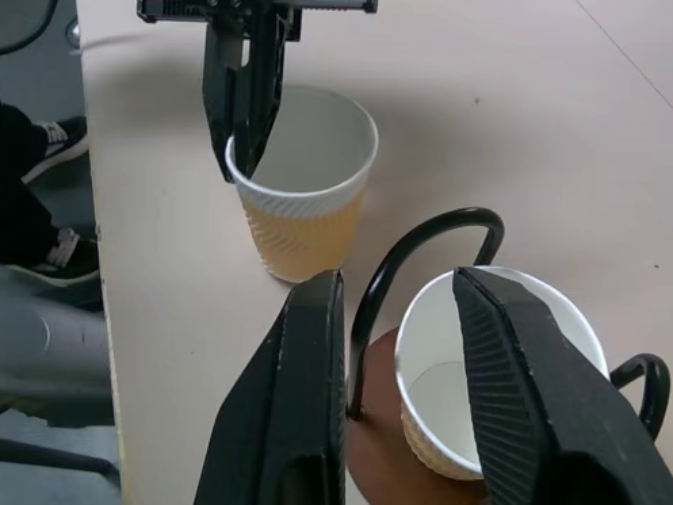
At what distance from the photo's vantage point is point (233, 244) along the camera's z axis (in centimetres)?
32.1

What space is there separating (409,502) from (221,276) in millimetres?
154

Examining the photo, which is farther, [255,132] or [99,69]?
[99,69]

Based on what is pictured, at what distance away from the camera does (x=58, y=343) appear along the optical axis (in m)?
0.422

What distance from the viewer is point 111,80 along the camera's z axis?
0.389 meters

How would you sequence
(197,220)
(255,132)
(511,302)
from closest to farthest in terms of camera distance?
(511,302) → (255,132) → (197,220)

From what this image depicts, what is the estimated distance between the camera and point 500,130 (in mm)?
356

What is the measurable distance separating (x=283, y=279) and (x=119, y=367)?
3.83 inches

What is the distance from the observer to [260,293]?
30.5 cm

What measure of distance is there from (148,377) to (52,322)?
0.192 metres

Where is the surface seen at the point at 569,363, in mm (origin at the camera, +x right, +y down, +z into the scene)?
(30, 14, 69)

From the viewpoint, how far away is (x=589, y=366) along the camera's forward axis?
6.9 cm

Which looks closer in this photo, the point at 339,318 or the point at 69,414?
the point at 339,318

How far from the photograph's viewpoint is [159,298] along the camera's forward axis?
0.305 meters

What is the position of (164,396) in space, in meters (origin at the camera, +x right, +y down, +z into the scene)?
(-0.088, 0.073, 0.278)

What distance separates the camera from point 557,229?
0.319 meters

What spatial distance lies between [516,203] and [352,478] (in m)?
0.185
